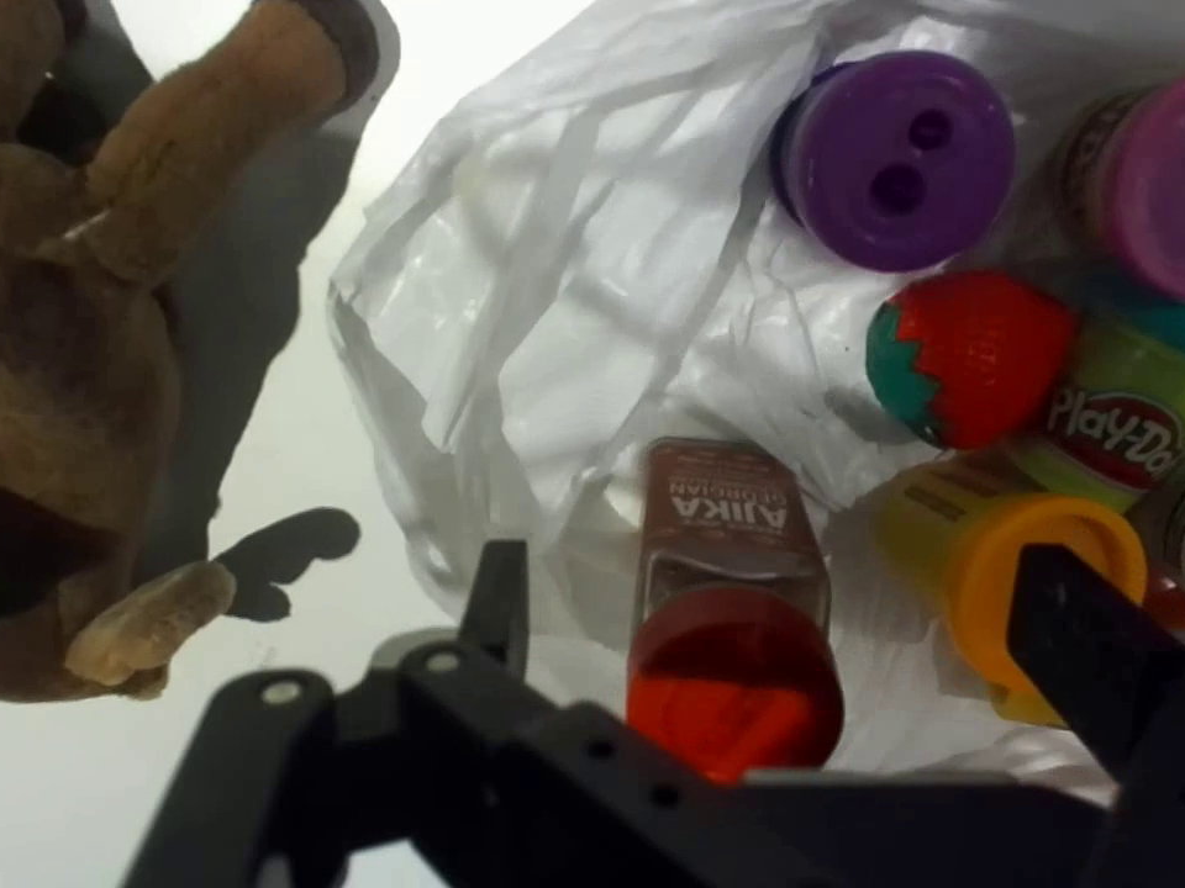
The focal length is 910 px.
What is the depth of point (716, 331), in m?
0.246
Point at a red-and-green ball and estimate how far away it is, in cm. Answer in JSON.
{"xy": [999, 353], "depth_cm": 21.9}
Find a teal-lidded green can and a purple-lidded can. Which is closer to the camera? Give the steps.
Teal-lidded green can: at (1168, 384), depth: about 21.5 cm
Purple-lidded can: at (963, 191), depth: about 19.0 cm
Comparison: 19.0 < 21.5
Closer: purple-lidded can
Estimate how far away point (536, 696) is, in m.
0.108
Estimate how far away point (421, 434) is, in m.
0.218
